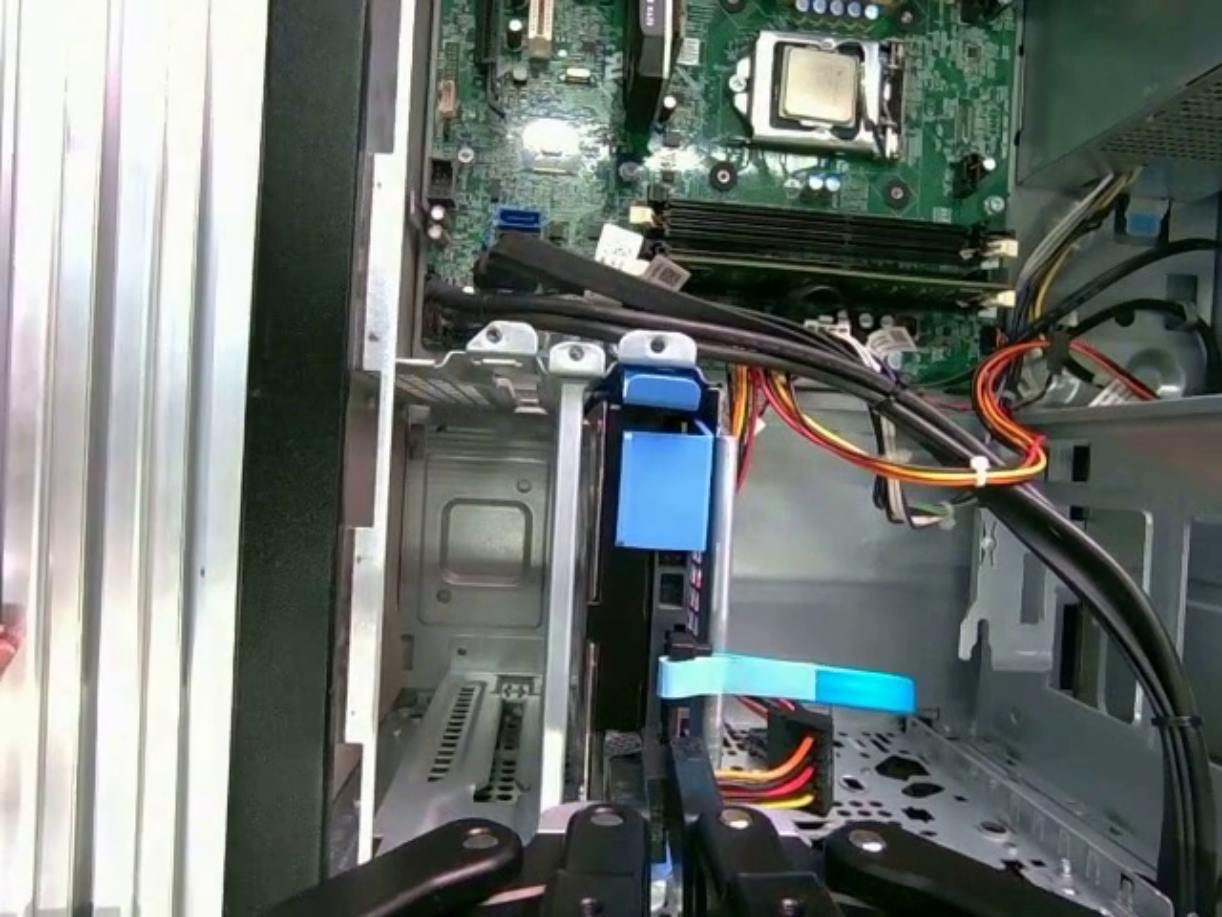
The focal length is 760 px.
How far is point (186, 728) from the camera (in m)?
0.31
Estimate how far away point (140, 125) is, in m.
0.31
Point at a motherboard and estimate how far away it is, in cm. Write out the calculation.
Pixel: (808, 151)
Edges: (428, 179), (1009, 189)
Size in pixels = sqrt((1009 - 428)^2 + (189 - 179)^2) = 581 px
True size ≈ 24.3 cm
Depth = focal length * true size / size in pixels = 760 * 24.3 / 581 = 31.8 cm
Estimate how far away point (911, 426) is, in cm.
25.3
